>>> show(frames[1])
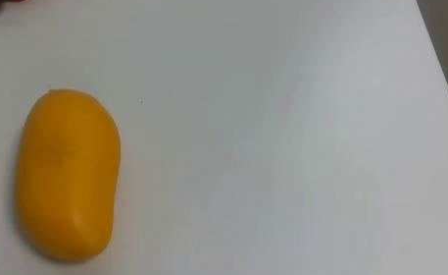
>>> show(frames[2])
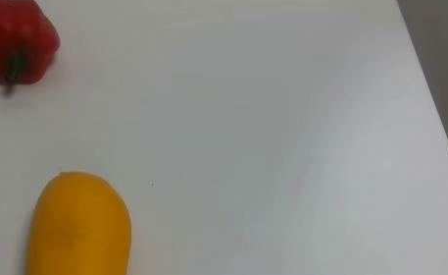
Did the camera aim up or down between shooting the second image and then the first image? down
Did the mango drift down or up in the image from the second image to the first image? up
